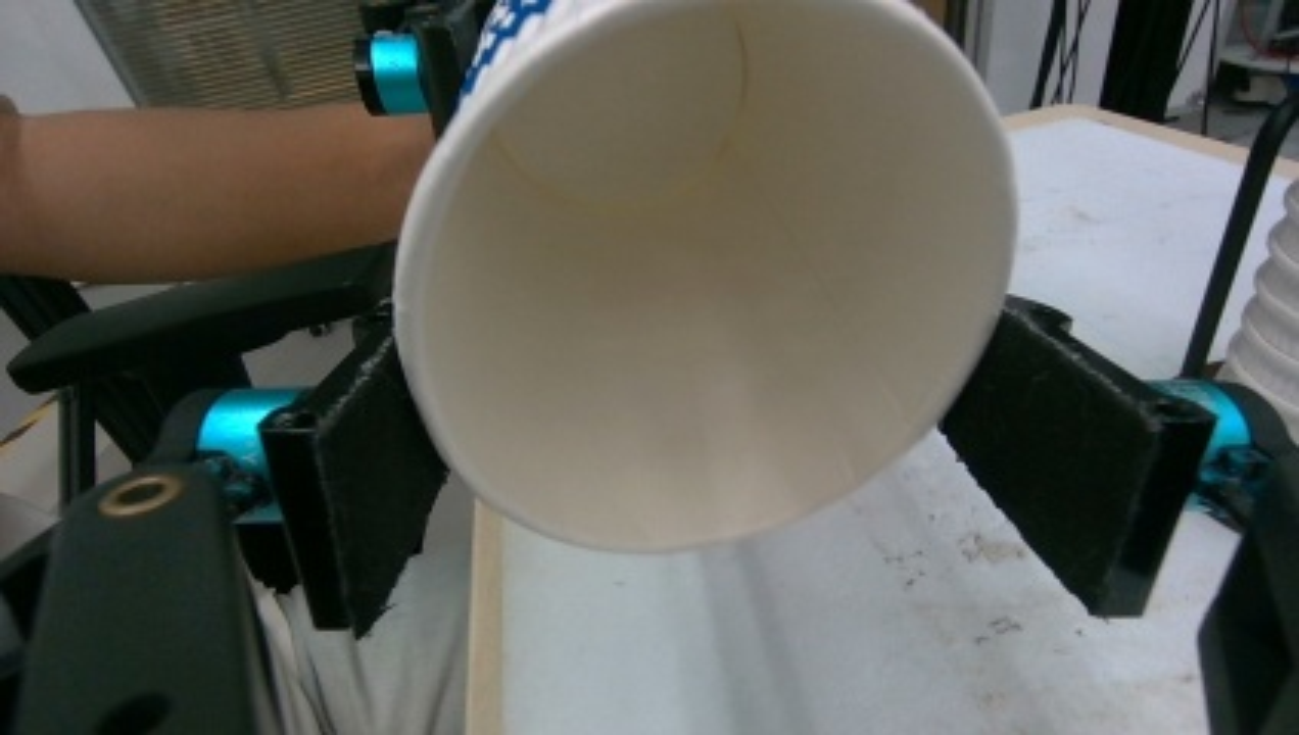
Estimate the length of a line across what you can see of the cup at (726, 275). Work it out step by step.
Real size ≈ 8.0 cm
Opposite edges: (396, 275), (1009, 275)
Size in pixels = 1009 - 396 = 613 px
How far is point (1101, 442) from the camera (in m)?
0.076
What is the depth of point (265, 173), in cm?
31.5
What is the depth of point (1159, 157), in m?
0.477
